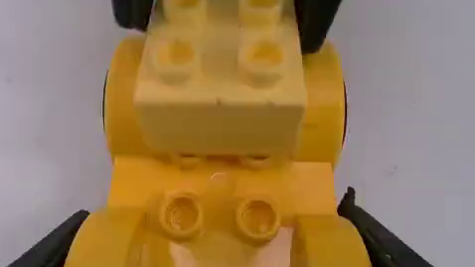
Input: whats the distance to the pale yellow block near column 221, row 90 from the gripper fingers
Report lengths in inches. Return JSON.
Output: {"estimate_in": 1.6}
